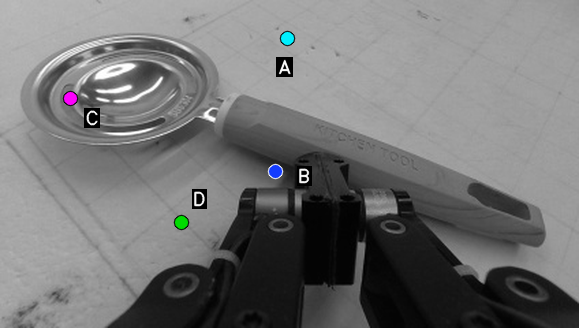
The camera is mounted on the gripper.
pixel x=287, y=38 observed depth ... 0.169 m
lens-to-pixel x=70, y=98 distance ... 0.129 m
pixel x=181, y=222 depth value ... 0.107 m
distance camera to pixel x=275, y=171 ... 0.122 m
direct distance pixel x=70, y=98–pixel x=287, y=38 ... 0.112 m
